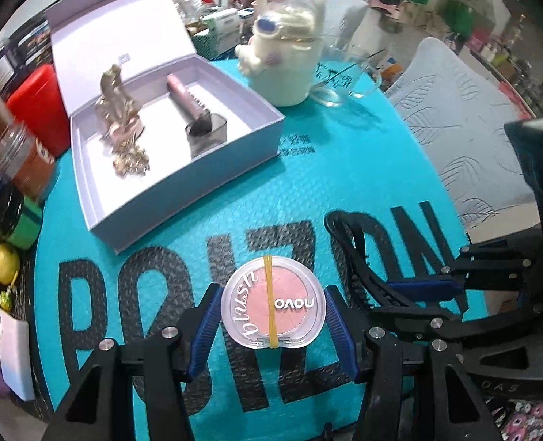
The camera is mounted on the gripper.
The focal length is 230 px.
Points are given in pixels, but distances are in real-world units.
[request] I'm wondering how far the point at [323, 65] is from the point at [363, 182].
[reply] About 184 mm.
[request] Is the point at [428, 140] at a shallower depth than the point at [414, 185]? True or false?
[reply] False
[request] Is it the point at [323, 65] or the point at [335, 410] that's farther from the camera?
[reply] The point at [323, 65] is the farther one.
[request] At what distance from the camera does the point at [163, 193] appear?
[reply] Looks like 186 mm.
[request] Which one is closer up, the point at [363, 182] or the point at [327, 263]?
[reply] The point at [327, 263] is the nearer one.
